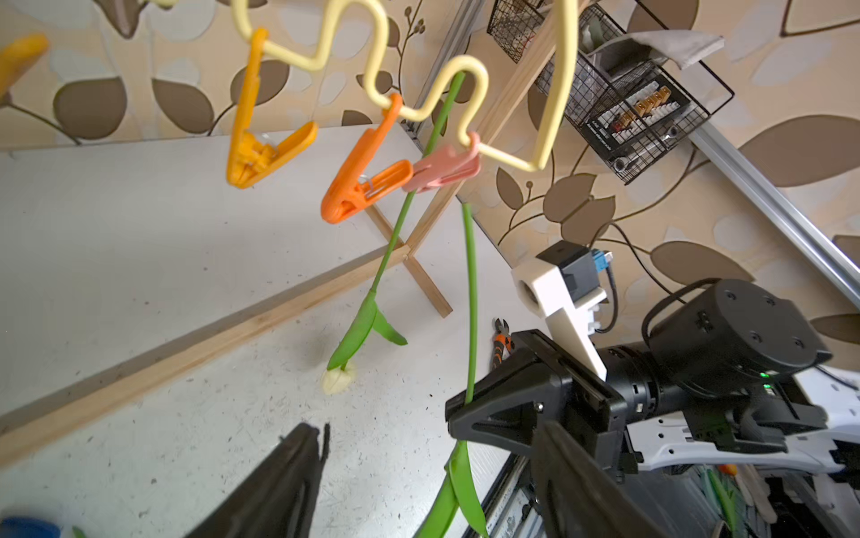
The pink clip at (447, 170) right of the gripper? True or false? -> true
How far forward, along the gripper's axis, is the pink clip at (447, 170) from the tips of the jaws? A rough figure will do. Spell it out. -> one hundred fourteen millimetres
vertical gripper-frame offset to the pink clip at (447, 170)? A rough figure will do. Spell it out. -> up by fifty-eight millimetres
